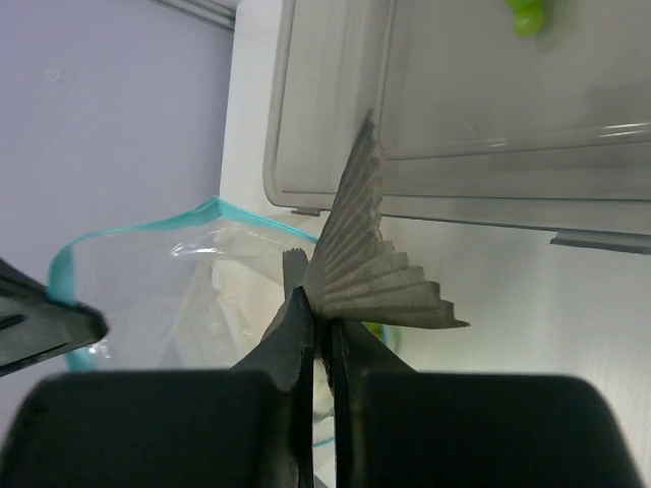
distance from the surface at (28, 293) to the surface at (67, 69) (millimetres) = 619
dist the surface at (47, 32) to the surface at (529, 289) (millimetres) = 785
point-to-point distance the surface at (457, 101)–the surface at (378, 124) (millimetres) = 94
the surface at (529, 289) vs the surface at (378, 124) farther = surface at (378, 124)
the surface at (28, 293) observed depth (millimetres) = 198
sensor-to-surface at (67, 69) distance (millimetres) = 649
